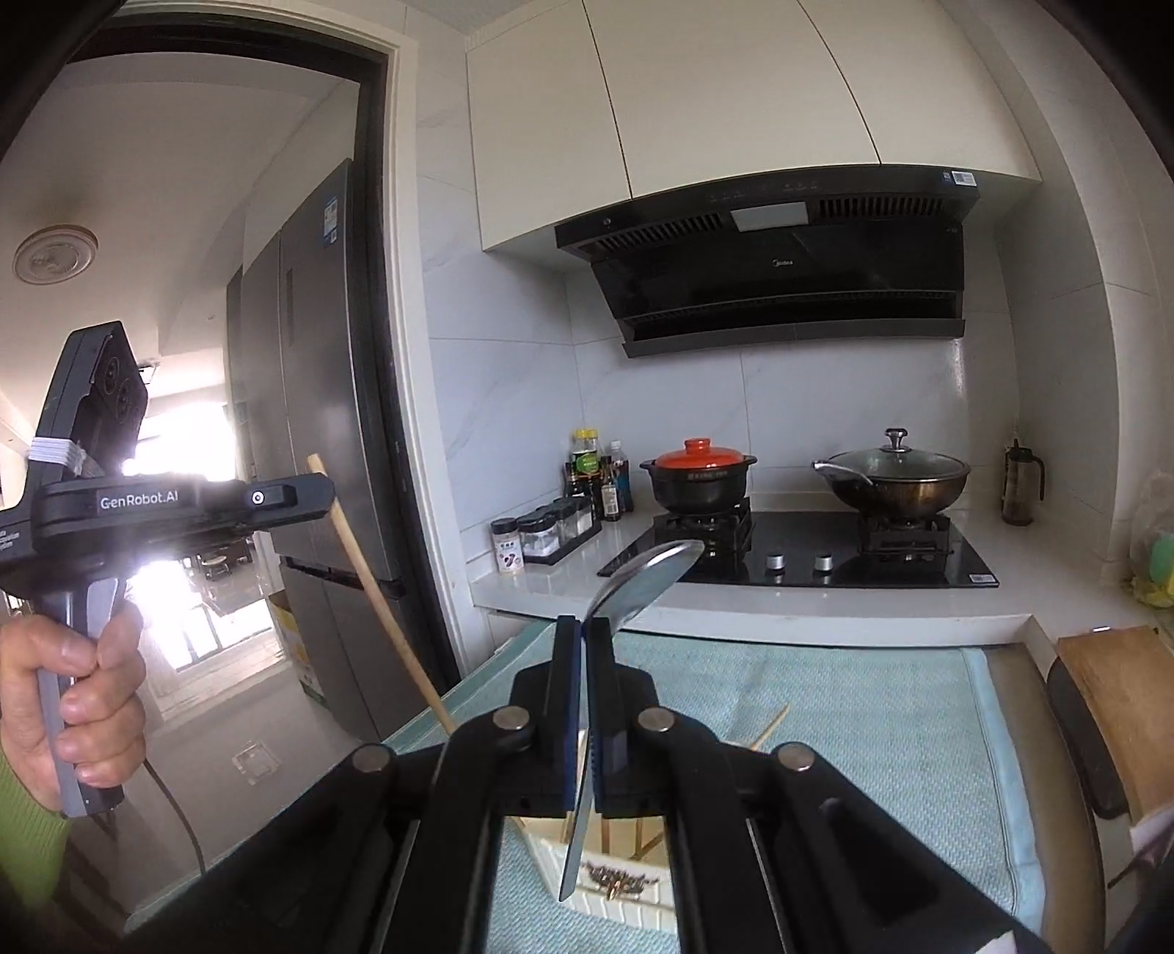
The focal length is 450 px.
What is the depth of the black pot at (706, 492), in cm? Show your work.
True size: about 19.8 cm
Edge pixels: (653, 489), (746, 484)
Size in pixels = sqrt((746 - 653)^2 + (489 - 484)^2) = 93 px
Distance = focal length * true size / size in pixels = 450 * 19.8 / 93 = 95.8 cm
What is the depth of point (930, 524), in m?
0.661
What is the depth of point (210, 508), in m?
0.127
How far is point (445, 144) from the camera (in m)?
0.767
